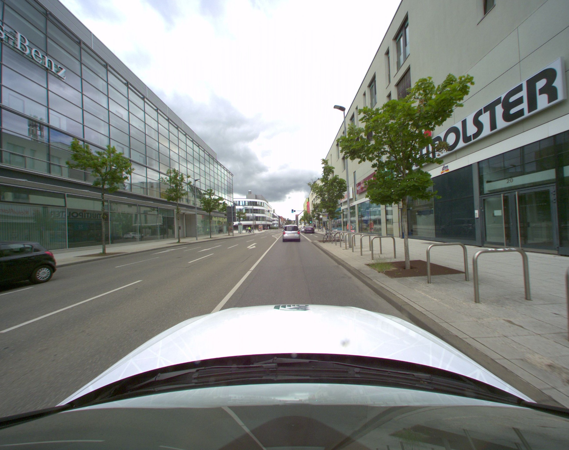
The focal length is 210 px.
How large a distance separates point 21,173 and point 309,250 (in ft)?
60.1

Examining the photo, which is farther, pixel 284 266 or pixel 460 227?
pixel 460 227

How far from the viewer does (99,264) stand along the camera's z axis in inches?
432

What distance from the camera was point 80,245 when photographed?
16.8 m

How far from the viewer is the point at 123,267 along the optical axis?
9.49 meters

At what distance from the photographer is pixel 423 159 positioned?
19.3 ft

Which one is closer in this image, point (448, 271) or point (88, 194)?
point (448, 271)

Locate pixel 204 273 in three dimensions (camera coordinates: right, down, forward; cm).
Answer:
(-280, 162, 711)

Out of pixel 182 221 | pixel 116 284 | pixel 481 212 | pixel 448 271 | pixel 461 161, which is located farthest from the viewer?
pixel 182 221

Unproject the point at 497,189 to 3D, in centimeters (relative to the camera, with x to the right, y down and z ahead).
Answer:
(915, -148, 934)

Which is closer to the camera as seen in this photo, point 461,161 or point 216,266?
point 216,266

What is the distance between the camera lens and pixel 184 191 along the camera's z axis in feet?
80.7

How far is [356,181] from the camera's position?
2656 centimetres

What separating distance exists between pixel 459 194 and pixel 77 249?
83.8 ft

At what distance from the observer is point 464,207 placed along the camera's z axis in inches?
399

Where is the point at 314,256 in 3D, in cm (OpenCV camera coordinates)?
(126, 156, 1017)

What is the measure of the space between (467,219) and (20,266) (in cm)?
1707

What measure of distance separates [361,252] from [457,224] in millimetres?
5323

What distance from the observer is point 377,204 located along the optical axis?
261 inches

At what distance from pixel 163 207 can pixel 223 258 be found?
21.5 meters

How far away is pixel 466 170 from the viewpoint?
10.1 meters

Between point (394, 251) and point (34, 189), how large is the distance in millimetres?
21871

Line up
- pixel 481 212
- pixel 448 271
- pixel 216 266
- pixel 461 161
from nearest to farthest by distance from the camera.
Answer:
pixel 448 271 → pixel 216 266 → pixel 481 212 → pixel 461 161
